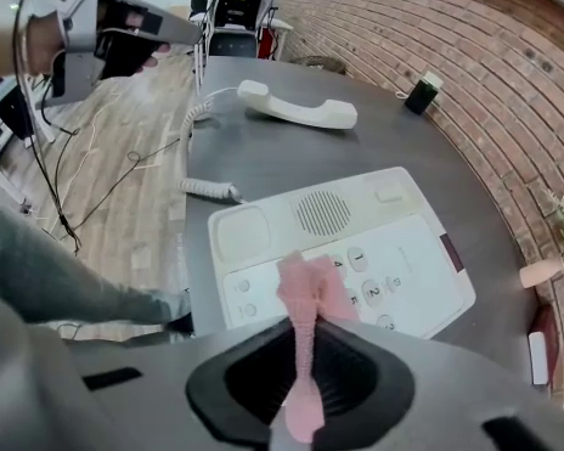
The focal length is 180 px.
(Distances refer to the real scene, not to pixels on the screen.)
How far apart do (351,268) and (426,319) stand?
0.249ft

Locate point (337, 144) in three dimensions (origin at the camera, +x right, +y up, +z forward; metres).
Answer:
(0.091, 0.139, 0.284)

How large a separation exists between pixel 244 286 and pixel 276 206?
0.234ft

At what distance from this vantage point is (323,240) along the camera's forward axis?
143 millimetres

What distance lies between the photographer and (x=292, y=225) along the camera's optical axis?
0.150 meters

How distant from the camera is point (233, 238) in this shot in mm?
149

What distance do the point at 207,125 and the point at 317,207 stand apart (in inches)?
8.55

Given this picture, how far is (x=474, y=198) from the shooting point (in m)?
0.327

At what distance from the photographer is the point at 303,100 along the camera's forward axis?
1.114 ft

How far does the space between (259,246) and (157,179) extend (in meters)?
1.248

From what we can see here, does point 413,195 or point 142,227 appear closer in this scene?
point 413,195

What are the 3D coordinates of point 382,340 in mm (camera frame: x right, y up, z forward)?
(43, -52, 66)

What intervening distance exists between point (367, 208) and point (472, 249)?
0.983 ft

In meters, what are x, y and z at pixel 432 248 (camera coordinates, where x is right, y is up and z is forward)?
(0.133, -0.021, 0.131)

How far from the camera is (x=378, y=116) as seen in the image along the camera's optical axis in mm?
391

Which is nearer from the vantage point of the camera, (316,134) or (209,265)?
(209,265)

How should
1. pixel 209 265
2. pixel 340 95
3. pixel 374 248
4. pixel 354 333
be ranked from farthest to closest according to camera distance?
pixel 340 95 → pixel 209 265 → pixel 374 248 → pixel 354 333

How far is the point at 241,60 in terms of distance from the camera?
1.345 feet

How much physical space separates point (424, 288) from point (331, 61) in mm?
1464

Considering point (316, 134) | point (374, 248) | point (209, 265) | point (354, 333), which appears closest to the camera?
point (354, 333)

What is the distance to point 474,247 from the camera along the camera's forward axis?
0.241 metres

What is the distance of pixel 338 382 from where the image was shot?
0.070 m

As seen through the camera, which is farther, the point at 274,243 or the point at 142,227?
the point at 142,227
